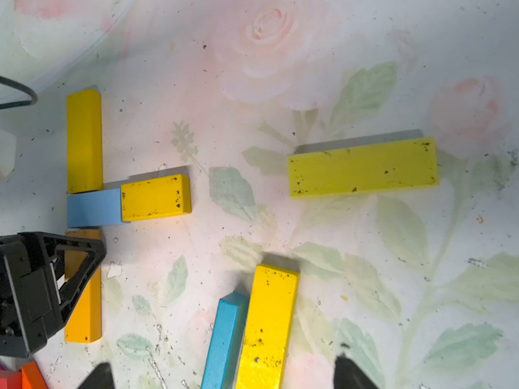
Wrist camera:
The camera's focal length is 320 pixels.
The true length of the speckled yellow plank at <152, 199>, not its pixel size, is 6 cm.
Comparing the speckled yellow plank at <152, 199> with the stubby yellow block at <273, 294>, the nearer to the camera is the stubby yellow block.
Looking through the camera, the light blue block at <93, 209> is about 28 cm away.
